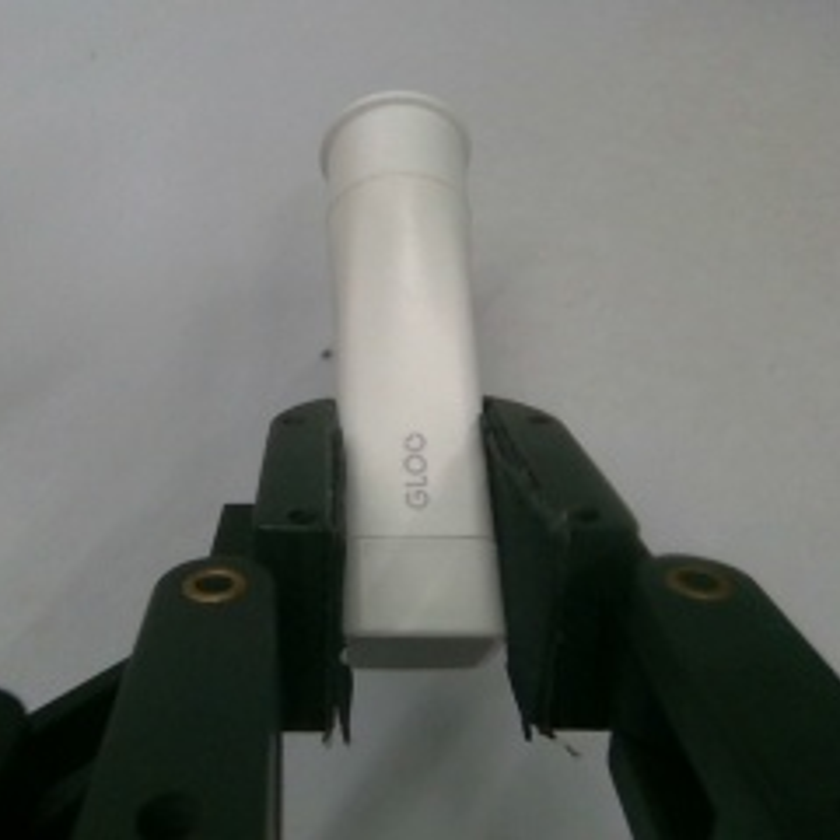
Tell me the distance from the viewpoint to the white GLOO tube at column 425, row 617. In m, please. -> Close to 0.081 meters.
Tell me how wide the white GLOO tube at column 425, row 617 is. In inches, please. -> Roughly 0.7 inches.
